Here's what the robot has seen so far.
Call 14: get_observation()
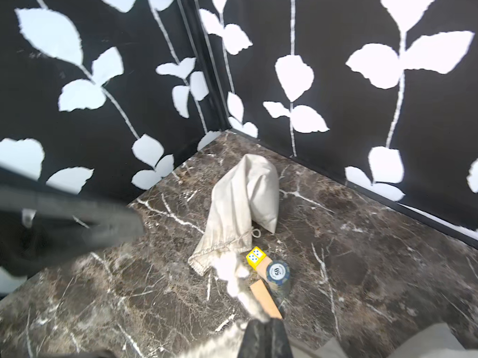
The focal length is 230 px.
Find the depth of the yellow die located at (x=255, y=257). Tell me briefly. About 44.3 cm.
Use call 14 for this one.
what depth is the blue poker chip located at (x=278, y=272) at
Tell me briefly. 37.3 cm or so.
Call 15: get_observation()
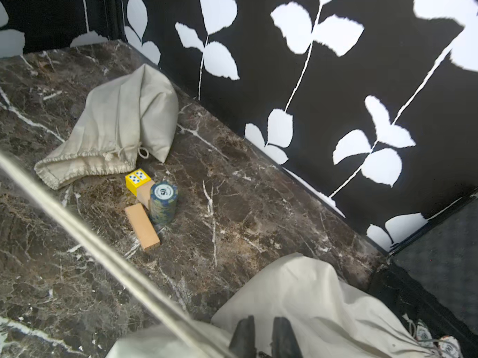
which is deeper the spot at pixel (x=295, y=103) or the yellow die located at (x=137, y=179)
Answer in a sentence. The spot at pixel (x=295, y=103) is further away.
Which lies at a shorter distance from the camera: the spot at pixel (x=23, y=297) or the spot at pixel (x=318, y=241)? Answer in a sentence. The spot at pixel (x=23, y=297) is closer to the camera.
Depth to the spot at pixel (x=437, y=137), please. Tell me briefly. Estimated at 38.0 cm.
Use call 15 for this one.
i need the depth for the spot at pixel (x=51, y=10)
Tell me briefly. Estimated at 59.7 cm.
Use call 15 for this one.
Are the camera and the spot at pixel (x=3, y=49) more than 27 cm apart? Yep.
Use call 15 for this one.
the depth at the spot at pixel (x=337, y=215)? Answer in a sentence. It's roughly 55.7 cm from the lens.
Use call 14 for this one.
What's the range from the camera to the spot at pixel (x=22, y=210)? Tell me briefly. Depth: 10.8 cm.
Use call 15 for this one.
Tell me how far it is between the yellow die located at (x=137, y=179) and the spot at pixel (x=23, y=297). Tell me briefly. Best guess: 19.6 cm.
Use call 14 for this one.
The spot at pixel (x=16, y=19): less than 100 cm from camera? Yep.
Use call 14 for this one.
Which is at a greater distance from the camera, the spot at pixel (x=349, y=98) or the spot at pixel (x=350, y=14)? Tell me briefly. The spot at pixel (x=349, y=98), I'd say.
